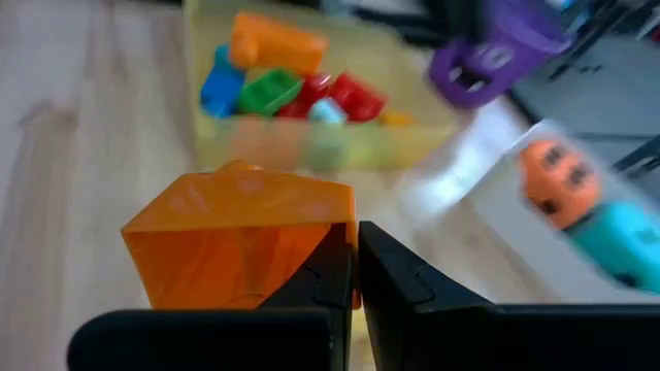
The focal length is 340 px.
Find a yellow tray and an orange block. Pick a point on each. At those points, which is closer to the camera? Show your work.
Yellow tray: at (275, 143), depth ≈ 28.8 cm
Orange block: at (269, 44), depth ≈ 32.7 cm
Depths: 28.8 < 32.7
Answer: yellow tray
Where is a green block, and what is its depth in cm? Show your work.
Location: (269, 93)
Edges: (261, 76), (279, 108)
Span in the image = √((279 − 261)² + (108 − 76)²) = 37 px
Physical span ≈ 3.5 cm
Depth = focal length × physical span ÷ span in the image = 340 × 3.5 ÷ 37 = 32.2 cm
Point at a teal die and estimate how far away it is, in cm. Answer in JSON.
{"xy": [615, 237], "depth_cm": 30.3}
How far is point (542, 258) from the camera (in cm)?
33.4
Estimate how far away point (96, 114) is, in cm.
28.0
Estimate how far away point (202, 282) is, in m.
0.111
